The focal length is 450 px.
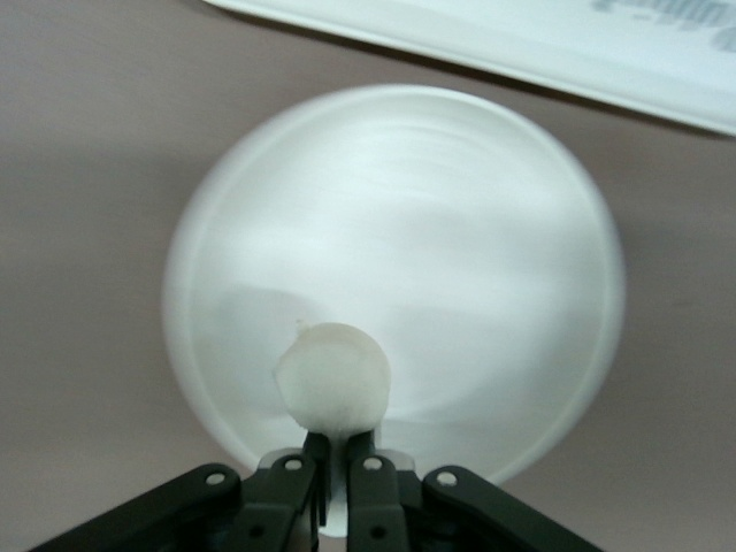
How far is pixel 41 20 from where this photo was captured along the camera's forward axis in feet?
0.569

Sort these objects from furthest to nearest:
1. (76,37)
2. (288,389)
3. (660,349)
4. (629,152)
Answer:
1. (660,349)
2. (629,152)
3. (76,37)
4. (288,389)

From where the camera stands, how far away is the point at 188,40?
18.0 cm

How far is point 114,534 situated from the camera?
90 mm

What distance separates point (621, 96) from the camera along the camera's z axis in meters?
0.196

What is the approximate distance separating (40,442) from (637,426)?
1.036ft

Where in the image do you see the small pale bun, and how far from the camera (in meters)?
(331, 380), 0.138 meters

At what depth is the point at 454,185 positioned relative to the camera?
0.656 feet

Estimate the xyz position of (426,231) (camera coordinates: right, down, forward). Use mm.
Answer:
(25, -23, 205)

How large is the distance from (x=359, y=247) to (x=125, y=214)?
10.5 cm

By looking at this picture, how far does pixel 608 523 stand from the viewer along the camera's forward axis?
26.6cm

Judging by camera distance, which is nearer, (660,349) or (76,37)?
(76,37)

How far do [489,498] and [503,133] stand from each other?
150 millimetres

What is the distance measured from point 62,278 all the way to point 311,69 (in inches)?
5.74

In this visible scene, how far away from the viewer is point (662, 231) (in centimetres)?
21.8

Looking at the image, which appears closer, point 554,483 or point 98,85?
point 98,85

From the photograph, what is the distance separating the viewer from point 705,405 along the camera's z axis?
0.247m

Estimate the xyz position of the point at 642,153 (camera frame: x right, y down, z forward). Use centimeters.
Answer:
(12.7, -6.0, 20.7)
